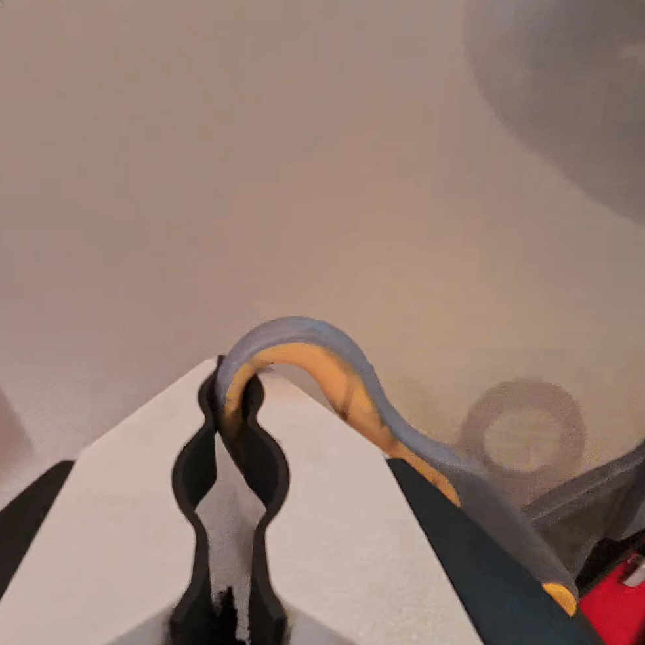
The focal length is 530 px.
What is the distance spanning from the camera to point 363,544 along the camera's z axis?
76mm

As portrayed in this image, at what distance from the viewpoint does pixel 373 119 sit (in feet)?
0.762

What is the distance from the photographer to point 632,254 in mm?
231

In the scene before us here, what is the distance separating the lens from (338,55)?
0.238 m

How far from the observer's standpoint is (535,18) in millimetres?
252

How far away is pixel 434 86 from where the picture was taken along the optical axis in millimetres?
239

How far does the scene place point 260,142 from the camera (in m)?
0.223

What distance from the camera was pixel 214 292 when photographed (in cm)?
20.5
